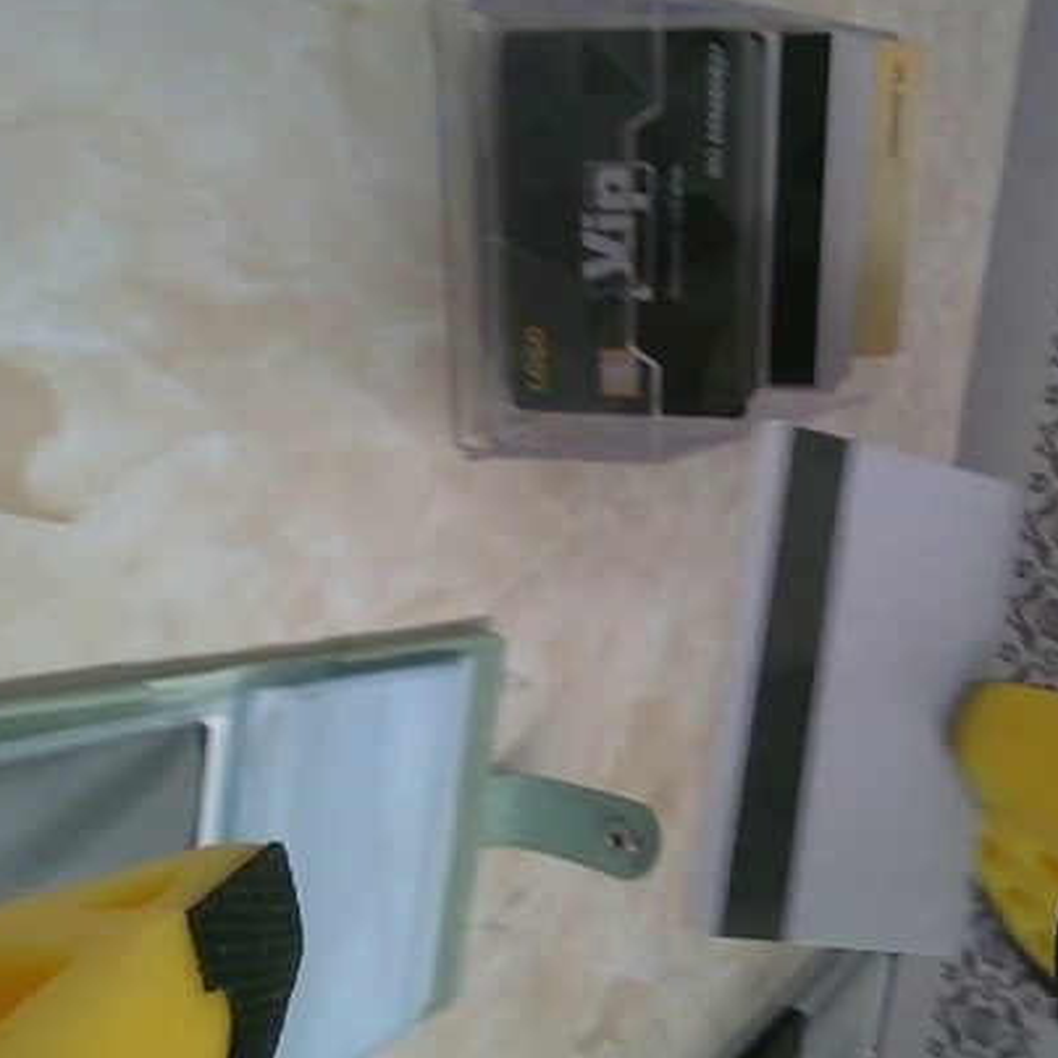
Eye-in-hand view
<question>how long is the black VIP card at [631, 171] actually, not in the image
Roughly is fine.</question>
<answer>0.08 metres, roughly.</answer>
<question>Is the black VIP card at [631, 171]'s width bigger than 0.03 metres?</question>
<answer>Yes.</answer>
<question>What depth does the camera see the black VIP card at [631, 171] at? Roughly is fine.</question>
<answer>Somewhere near 0.23 metres.</answer>
